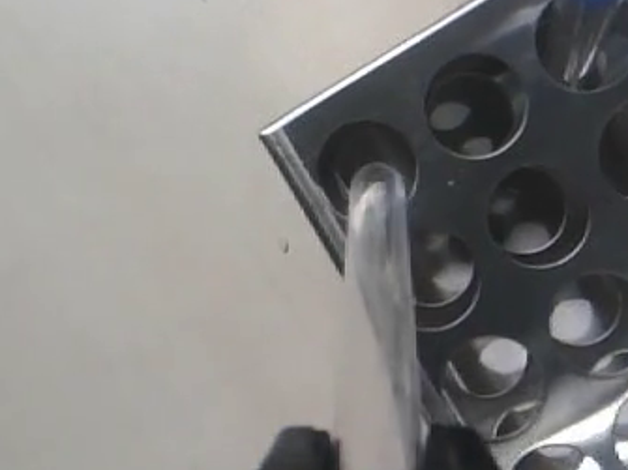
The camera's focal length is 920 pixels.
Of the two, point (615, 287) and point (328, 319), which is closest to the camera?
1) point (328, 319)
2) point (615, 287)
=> 2) point (615, 287)
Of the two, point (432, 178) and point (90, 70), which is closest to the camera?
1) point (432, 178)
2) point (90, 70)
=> 1) point (432, 178)
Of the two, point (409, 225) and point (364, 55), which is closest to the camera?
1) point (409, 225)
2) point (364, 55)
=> 1) point (409, 225)
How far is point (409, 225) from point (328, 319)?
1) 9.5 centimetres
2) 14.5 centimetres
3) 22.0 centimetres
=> 1) 9.5 centimetres
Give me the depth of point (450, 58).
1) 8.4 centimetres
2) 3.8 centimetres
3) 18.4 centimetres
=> 3) 18.4 centimetres
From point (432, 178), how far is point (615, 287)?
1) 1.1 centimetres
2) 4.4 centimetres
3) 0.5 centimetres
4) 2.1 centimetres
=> 2) 4.4 centimetres
